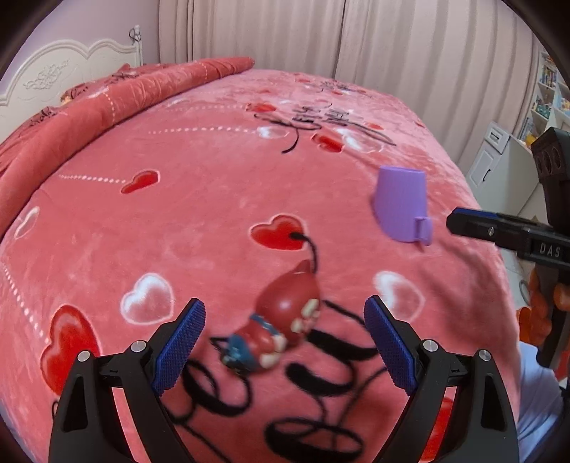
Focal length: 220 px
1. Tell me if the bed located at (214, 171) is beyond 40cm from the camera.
no
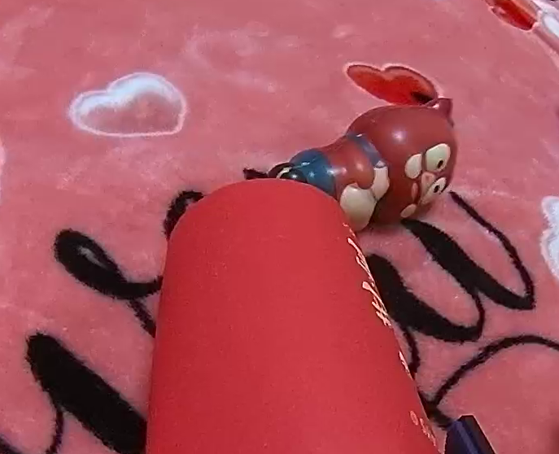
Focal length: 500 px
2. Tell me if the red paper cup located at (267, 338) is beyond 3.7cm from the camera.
yes
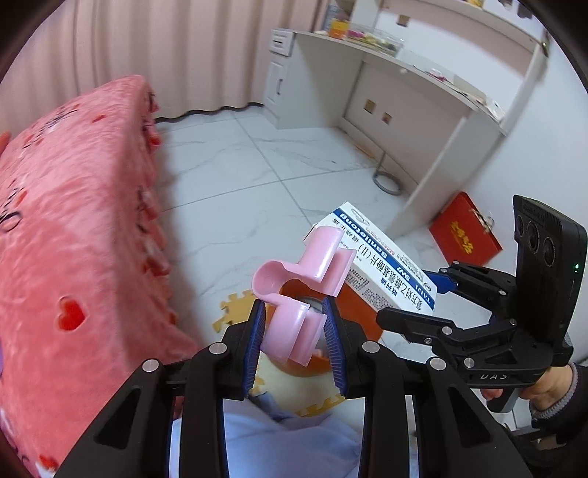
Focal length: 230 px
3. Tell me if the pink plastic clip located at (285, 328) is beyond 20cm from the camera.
no
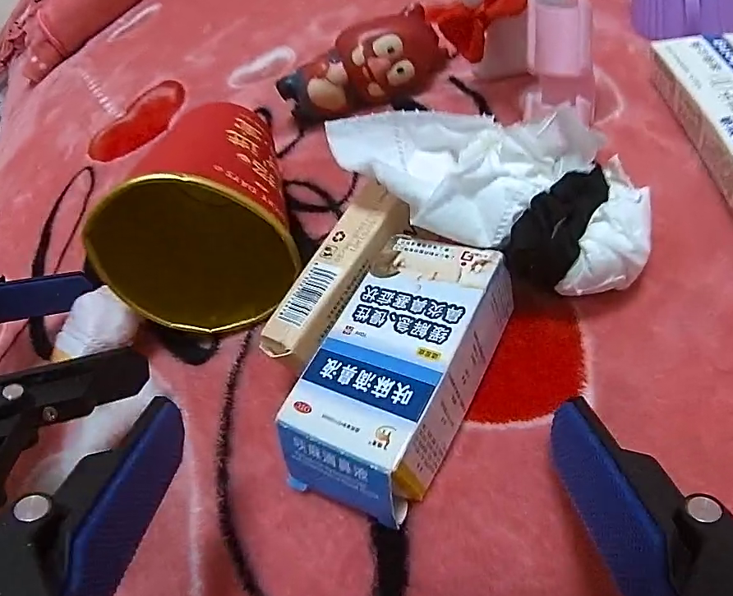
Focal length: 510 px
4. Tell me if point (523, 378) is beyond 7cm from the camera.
yes
